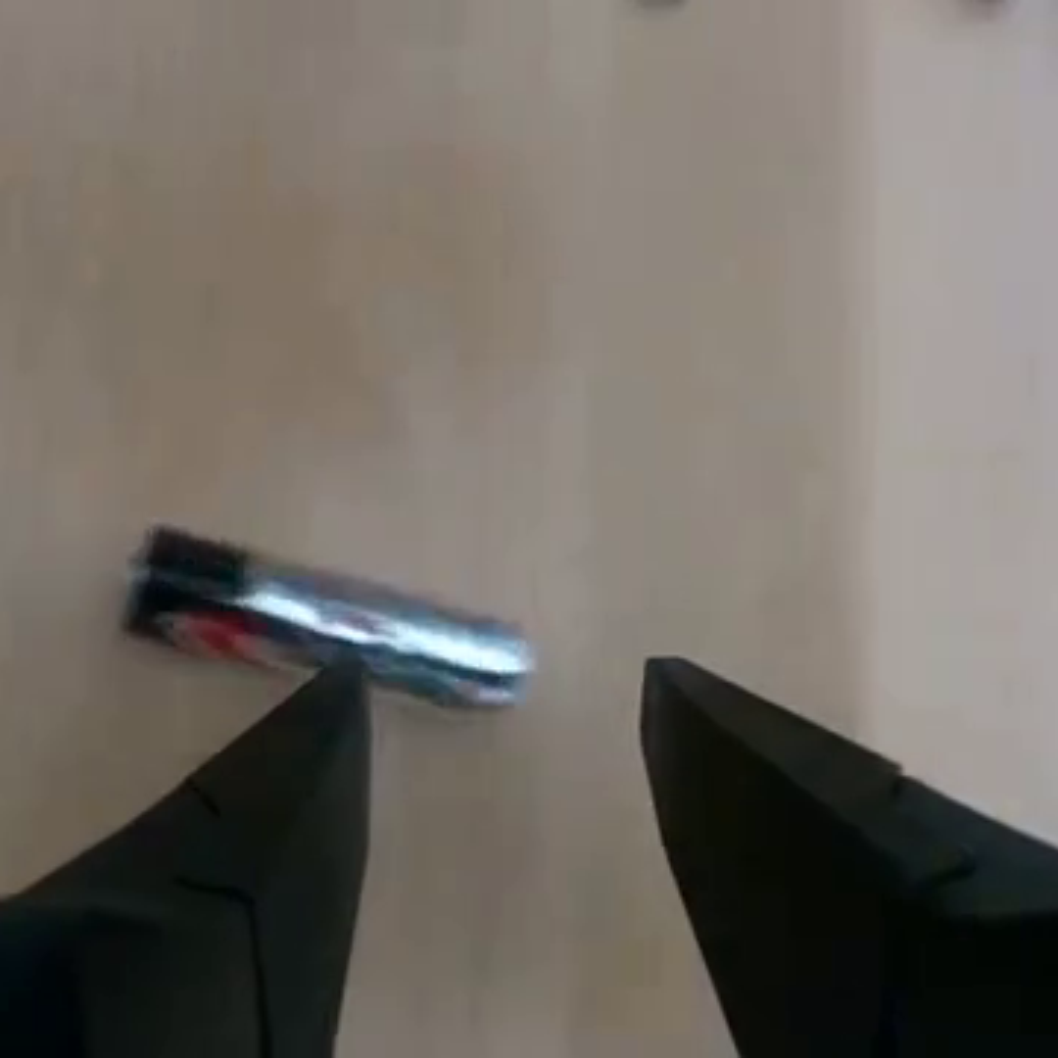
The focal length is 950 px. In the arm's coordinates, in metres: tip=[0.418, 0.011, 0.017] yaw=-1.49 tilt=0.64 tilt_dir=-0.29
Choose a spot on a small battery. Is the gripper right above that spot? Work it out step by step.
Small battery: pixel (248, 606)
Spot straight below the gripper: (465, 703)
Offset right in the picture ~ -0.028 m
Offset up in the picture ~ 0.010 m
Picture right, in the arm's axes = (cos(yaw), sin(yaw)) = (cos(-1.49), sin(-1.49)) = (0.081, -0.997)
Picture up, in the arm's axes = (-sin(yaw), cos(yaw)) = (0.997, 0.081)
Move = offset right * picture right + offset up * picture up = -0.028 * (0.081, -0.997) + 0.010 * (0.997, 0.081) = (0.008, 0.029) m
Goal = tip + move = (0.418, 0.011) + (0.008, 0.029) = (0.426, 0.040) m
Length of the move = sqrt(0.008**2 + 0.029**2) = 0.030 m
Lined up (within 0.02 m)? 0.030 >= 0.02, so no
